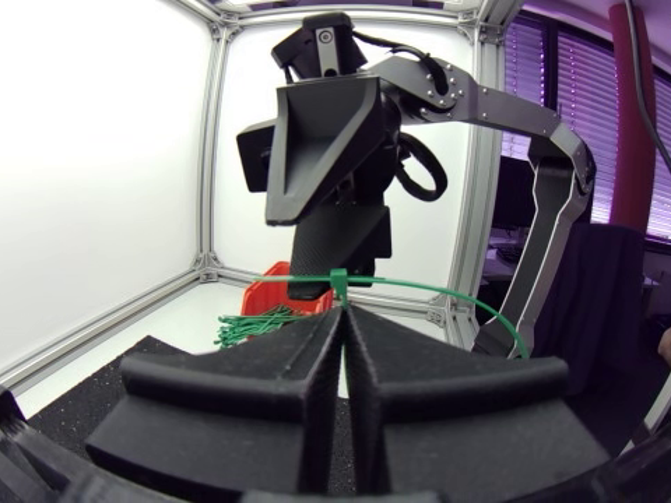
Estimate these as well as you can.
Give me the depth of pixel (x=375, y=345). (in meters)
0.064 meters.
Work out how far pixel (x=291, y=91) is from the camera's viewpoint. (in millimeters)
139 millimeters.
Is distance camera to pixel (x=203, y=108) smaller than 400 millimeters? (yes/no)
No.
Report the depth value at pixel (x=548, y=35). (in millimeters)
1660 millimeters.
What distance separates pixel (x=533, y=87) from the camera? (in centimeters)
191.9 centimeters.
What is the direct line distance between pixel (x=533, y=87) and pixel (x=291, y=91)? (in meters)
2.683 meters.
